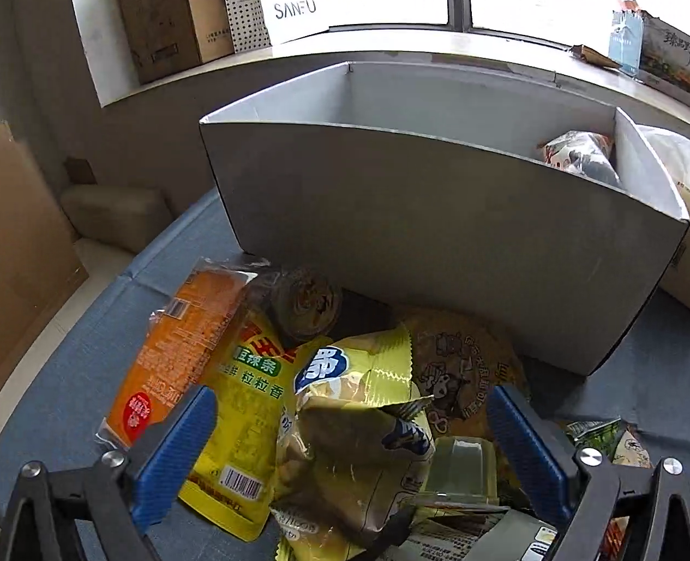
**Question:** Find an orange pack. Give the pixel, then the depth in cm. Format: JSON
**Answer:** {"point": [174, 345], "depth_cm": 17.6}

**Question:** I'm trying to figure out how much farther back the spot at x=181, y=123 is than the white box seen at x=463, y=219. Any idea? Give it in cm. Format: JSON
**Answer:** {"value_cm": 38.5}

**Question:** Find a yellow pack. Give the pixel, then the depth in cm. Format: JSON
**Answer:** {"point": [245, 405], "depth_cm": 15.7}

**Question:** depth from camera for the spot at x=204, y=19
Give it in cm. Format: JSON
**Answer:** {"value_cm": 52.9}

**Question:** The crumpled yellow bag seen at x=354, y=438: less than 7 cm from camera? Format: JSON
**Answer:** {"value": false}

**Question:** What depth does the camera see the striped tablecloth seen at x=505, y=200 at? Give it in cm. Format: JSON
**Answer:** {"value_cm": null}

**Question:** Can you tell how far the spot at x=254, y=505 is from the camera? Give it in cm. Format: JSON
**Answer:** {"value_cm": 13.4}

